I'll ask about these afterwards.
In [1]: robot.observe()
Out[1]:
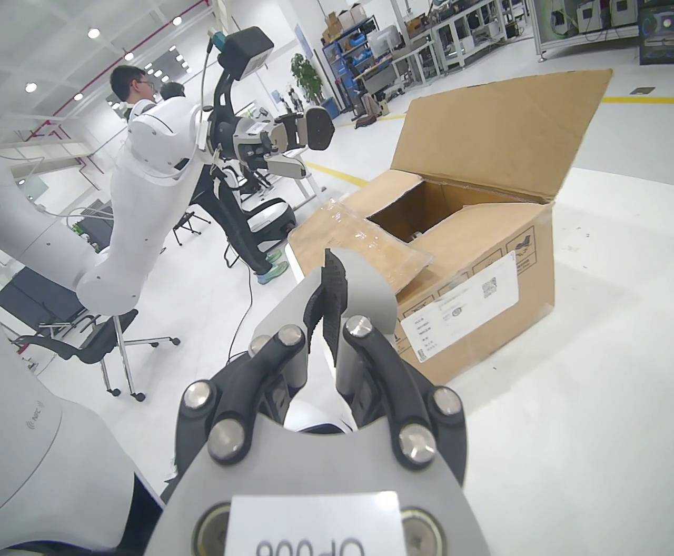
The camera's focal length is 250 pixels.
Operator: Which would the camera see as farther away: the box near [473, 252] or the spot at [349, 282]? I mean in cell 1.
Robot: the box near [473, 252]
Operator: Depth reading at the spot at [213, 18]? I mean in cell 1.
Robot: about 542.1 cm
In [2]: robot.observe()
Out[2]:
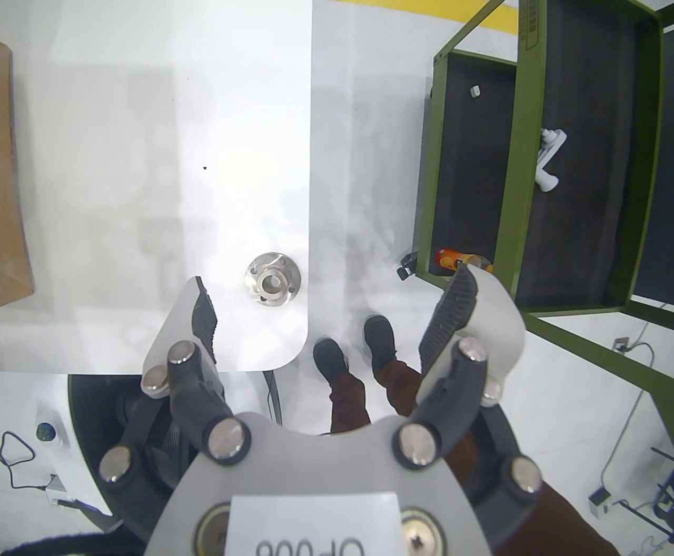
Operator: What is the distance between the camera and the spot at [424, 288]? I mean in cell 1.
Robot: about 23.3 cm
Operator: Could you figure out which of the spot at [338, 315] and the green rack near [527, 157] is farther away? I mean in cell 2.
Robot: the spot at [338, 315]
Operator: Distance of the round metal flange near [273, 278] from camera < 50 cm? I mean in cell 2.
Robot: yep
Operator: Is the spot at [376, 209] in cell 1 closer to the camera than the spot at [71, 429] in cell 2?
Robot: yep
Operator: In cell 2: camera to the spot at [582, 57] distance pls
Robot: about 43.1 cm
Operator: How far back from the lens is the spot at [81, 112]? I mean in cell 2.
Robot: about 21.1 cm
